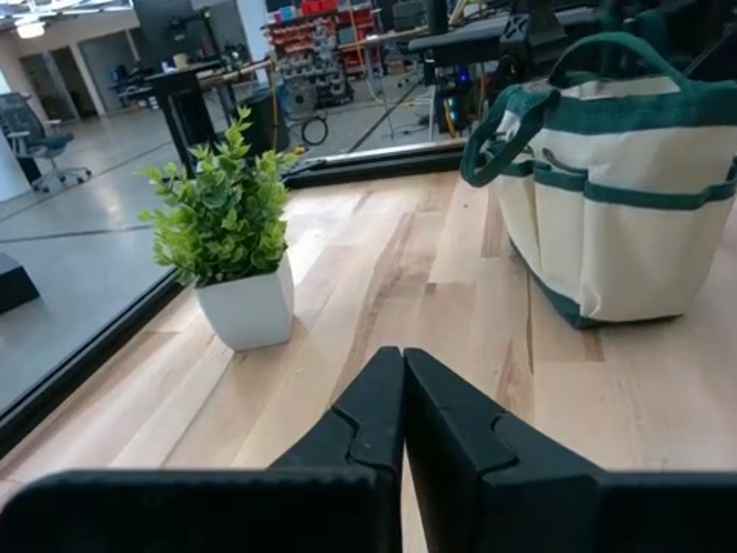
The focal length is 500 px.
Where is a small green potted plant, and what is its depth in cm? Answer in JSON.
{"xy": [221, 225], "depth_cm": 34.5}
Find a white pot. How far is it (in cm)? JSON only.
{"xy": [246, 304], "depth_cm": 37.3}
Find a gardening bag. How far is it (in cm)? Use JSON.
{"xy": [614, 168], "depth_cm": 27.3}
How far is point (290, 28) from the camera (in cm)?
355.1
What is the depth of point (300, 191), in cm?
69.3
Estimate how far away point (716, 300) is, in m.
0.302
